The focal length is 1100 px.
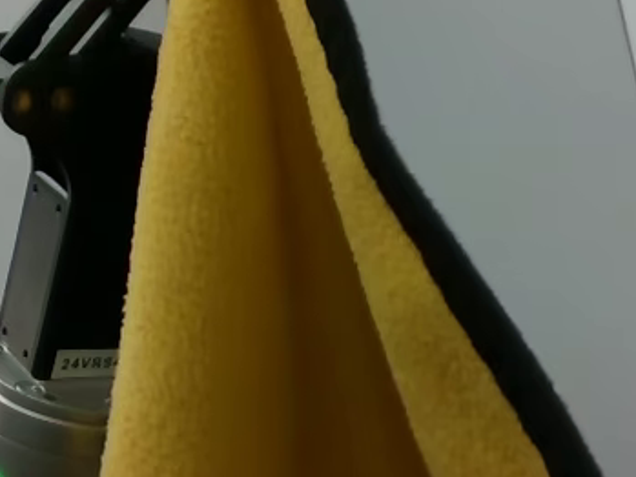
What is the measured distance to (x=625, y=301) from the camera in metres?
0.75

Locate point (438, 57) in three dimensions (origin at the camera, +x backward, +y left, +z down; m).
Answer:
(-0.779, -0.084, -0.126)

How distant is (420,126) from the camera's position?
0.76 meters

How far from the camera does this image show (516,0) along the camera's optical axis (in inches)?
31.43

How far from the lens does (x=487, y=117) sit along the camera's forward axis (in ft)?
2.53

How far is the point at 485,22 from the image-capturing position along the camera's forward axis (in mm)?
791

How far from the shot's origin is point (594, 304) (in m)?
0.74

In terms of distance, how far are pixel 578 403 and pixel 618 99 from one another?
8.65 inches

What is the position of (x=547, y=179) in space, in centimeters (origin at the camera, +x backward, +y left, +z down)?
(-76.3, -15.8, -4.1)

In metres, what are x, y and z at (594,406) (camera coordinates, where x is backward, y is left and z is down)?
(-0.724, -0.184, 0.112)

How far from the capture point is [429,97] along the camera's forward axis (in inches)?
30.32

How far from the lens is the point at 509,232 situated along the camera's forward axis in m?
0.75

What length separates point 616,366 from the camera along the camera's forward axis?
0.73m
